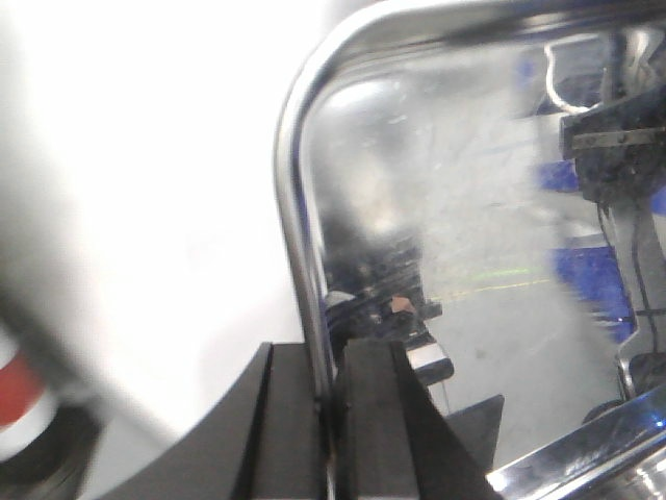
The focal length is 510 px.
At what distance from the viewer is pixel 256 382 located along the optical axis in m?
0.100

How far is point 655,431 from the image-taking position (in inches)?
8.71

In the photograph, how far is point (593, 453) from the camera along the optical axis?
21.7 centimetres

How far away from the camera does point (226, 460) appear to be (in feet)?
0.243

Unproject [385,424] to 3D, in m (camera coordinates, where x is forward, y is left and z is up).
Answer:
(0.084, -0.011, -0.032)

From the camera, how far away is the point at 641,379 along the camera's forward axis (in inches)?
8.66

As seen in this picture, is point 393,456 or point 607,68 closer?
point 393,456

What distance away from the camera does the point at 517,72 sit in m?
0.173

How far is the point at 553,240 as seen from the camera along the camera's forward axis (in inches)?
7.60

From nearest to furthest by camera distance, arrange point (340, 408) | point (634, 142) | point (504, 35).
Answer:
1. point (340, 408)
2. point (504, 35)
3. point (634, 142)

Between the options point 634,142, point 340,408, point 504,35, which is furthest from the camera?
point 634,142

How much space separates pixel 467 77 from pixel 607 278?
10.5 cm

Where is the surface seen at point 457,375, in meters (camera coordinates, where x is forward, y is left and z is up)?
(0.196, -0.052, -0.056)

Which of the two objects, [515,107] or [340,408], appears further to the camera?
[515,107]

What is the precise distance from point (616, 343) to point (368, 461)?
0.185 meters

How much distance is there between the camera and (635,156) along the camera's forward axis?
7.78 inches

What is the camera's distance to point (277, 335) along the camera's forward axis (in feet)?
0.658

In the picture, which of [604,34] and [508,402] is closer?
[604,34]

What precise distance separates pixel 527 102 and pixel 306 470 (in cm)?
14.8

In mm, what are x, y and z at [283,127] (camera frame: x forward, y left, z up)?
(181, 13, 35)

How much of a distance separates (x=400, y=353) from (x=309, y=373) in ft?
0.065

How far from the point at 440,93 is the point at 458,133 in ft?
0.051

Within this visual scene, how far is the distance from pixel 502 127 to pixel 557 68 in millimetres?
28
